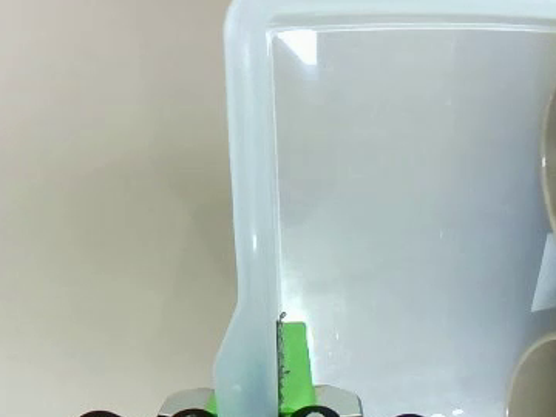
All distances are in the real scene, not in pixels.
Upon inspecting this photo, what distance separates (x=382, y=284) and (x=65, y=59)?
176mm

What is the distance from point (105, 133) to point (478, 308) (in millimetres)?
188

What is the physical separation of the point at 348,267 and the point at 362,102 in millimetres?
66

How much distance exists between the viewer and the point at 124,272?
10.92 inches

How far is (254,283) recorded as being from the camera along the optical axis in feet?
0.483

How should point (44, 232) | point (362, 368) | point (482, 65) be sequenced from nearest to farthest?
point (482, 65)
point (362, 368)
point (44, 232)

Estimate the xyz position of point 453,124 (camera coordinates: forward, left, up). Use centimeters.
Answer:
(20.9, -6.8, 3.3)

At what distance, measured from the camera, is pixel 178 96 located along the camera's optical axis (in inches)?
9.59

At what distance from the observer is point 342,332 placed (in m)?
0.230

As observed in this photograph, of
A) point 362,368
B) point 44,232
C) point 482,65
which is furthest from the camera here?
point 44,232

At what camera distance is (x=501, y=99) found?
0.677 ft

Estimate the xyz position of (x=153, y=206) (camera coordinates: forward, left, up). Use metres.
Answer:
(0.263, 0.059, 0.001)

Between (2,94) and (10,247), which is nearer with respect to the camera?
(2,94)

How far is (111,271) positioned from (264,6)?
0.182m

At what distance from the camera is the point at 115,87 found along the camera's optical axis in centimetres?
24.6

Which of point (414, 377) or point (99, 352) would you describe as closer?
point (414, 377)

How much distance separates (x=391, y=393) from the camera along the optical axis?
240 mm

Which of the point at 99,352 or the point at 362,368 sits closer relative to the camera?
the point at 362,368

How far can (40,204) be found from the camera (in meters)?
0.271

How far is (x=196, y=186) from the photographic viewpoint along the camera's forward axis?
0.844 feet

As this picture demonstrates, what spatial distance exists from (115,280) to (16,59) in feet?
0.405

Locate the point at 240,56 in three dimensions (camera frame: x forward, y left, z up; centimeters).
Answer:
(14.2, 1.0, 4.0)

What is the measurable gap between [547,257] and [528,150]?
5.0 centimetres
